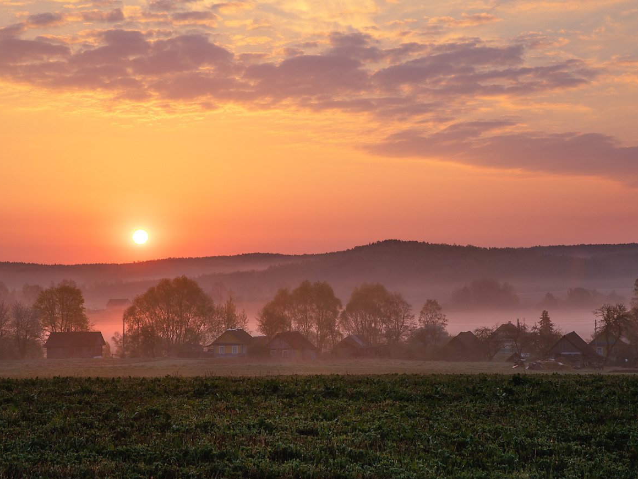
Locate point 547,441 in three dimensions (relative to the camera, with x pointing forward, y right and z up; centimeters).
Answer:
(1680, 583, -515)

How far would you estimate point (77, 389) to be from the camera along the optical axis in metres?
25.5

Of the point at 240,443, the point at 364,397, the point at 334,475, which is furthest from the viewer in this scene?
the point at 364,397

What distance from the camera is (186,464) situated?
14403 millimetres

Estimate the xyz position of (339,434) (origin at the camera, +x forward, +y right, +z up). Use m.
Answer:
(17.56, 0.54, -5.21)

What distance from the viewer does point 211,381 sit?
28.3m

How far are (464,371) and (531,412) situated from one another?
49962 mm

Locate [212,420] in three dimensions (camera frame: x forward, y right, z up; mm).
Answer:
(18927, -3081, -5236)

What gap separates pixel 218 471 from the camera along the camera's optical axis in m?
13.7

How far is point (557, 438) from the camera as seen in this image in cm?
1742

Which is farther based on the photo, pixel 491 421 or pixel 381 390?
pixel 381 390

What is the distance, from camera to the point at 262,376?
108 feet

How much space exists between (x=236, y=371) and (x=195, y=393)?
38.8m

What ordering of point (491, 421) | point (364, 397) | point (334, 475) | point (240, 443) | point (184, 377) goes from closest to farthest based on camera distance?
point (334, 475), point (240, 443), point (491, 421), point (364, 397), point (184, 377)

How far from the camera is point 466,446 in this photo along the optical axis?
645 inches

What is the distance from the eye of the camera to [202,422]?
18.7 meters

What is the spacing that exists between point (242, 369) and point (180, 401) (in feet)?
156

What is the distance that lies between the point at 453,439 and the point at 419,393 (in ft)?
26.3

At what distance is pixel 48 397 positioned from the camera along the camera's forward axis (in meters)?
23.5

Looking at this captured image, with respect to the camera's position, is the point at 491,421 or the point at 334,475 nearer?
the point at 334,475

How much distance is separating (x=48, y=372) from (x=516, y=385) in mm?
48458

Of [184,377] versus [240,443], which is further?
[184,377]

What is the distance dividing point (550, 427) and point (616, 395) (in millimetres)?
6988
